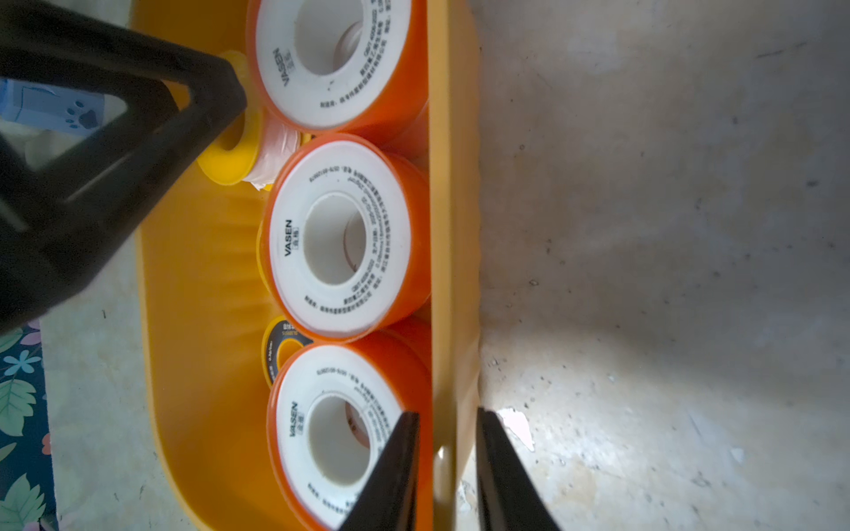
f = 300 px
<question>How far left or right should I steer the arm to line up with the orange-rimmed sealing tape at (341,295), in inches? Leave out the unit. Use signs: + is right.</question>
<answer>-1.4</answer>
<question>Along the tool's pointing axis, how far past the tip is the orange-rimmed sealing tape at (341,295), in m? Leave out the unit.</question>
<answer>0.027</answer>
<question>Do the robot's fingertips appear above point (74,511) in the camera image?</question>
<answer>yes</answer>
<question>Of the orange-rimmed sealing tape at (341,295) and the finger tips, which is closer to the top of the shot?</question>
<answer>the orange-rimmed sealing tape at (341,295)</answer>
